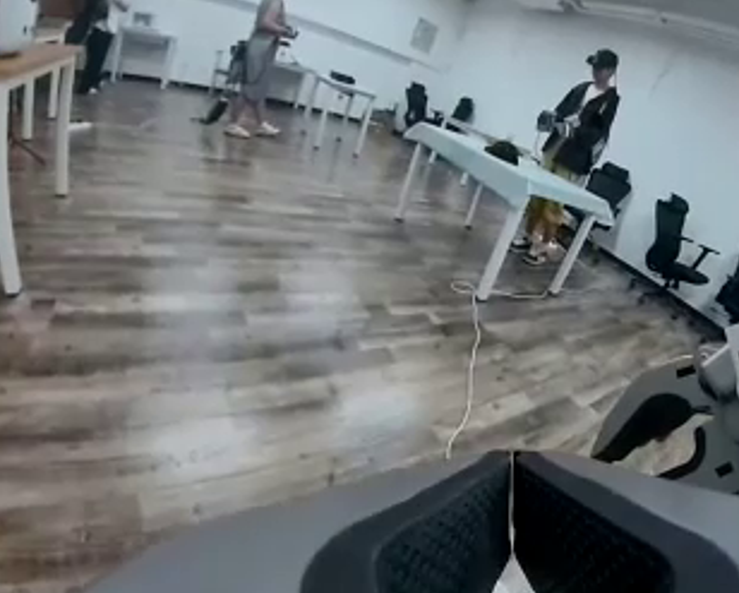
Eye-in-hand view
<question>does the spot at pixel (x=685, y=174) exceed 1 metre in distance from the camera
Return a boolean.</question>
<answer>true</answer>
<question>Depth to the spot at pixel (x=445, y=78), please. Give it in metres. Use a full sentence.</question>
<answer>From where the picture was taken, the spot at pixel (x=445, y=78) is about 6.948 metres away.</answer>
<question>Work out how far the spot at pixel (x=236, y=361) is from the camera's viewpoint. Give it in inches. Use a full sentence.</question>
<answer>From the lens, the spot at pixel (x=236, y=361) is about 51.2 inches away.</answer>
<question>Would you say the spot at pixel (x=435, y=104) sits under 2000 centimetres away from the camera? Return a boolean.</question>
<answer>true</answer>
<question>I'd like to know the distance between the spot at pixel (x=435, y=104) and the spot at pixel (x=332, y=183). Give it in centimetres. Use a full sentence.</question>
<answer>The spot at pixel (x=435, y=104) and the spot at pixel (x=332, y=183) are 529.5 centimetres apart.</answer>
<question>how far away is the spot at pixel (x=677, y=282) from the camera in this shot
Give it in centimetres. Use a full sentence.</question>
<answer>The distance from the camera to the spot at pixel (x=677, y=282) is 275.1 centimetres.</answer>
